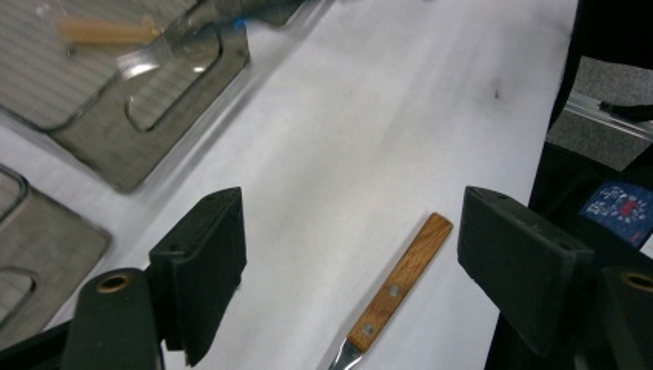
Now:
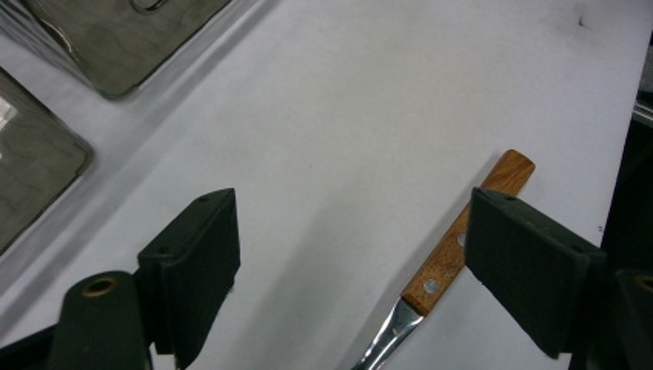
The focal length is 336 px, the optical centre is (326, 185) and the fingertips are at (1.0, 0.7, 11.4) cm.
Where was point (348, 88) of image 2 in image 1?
[307, 168]
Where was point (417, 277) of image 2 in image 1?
[359, 322]
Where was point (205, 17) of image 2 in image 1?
[193, 118]
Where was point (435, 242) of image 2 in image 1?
[375, 292]
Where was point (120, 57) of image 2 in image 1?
[129, 158]
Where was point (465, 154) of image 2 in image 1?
[400, 218]
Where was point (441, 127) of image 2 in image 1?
[381, 195]
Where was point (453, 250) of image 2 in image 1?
[385, 299]
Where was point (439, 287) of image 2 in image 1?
[374, 330]
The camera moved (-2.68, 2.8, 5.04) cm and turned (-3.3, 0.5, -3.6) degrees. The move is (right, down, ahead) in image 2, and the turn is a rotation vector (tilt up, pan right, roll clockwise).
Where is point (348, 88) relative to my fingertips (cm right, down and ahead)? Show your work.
Match in image 1: (307, 168)
Lens distortion: small
Corrected for the turn = (307, 168) rotated by (3.3, -0.5, 3.6) degrees = (306, 147)
Disparity in y = 147 - 88 = 59 px
Pixels from centre = 147 - 185 = -38 px
Depth = (focal length × move down - pixels from centre × move ahead) / disparity = (336 × 2.8 - (-38) × 5.04) / 59 = (940.8 - (-191.52)) / 59 = 1132.32 / 59 = 19.2 cm
Right of the camera = (x - centre x) × depth / focal length = (348 - 326) × 19.2 / 336 = 1.3 cm
Down from the camera = (y - centre y) × depth / focal length = (88 - 185) × 19.2 / 336 = -5.5 cm
From the fingertips = (right, down, depth) - fingertips = (1.3, -5.5, 19.2) - (1.0, 0.7, 11.4) = (0.3, -6.2, 7.8) cm
Between the fingers? no
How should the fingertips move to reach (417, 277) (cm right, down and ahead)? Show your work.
Match in image 1: (359, 322)
Lens distortion: small
Corrected for the turn = (359, 322) rotated by (3.3, -0.5, 3.6) degrees = (347, 302)
Disparity in x = 347 - 417 = -70 px
Pixels from centre = 347 - 326 = 21 px
Depth = (focal length × move right - pixels from centre × move ahead) / disparity = (336 × (-2.68) - 21 × 5.04) / (-70) = (-900.48 - 105.84) / (-70) = -1006.32 / (-70) = 14.4 cm
Right of the camera = (x - centre x) × depth / focal length = (417 - 326) × 14.4 / 336 = 3.9 cm
Down from the camera = (y - centre y) × depth / focal length = (277 - 185) × 14.4 / 336 = 3.9 cm
From the fingertips = (right, down, depth) - fingertips = (3.9, 3.9, 14.4) - (1.0, 0.7, 11.4) = (2.9, 3.2, 3.0) cm
Between the fingers? no
